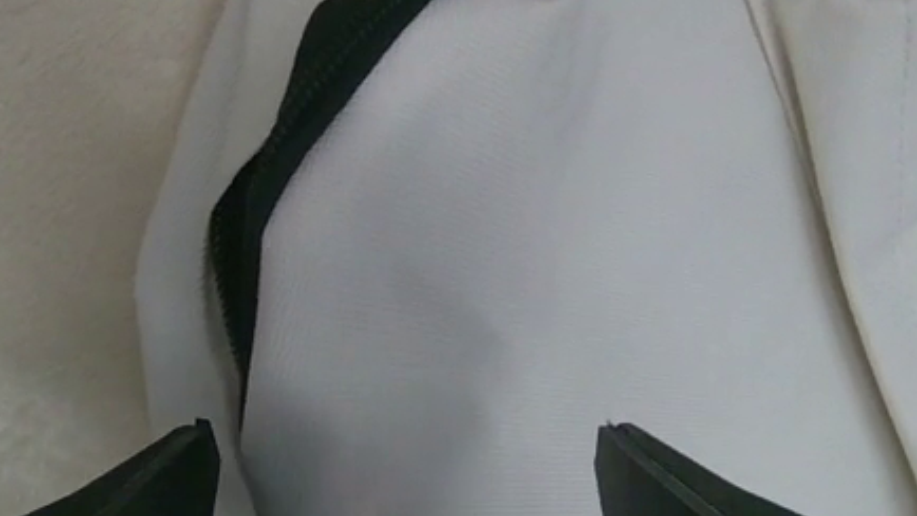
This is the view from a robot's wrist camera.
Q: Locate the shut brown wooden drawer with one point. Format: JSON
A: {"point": null}
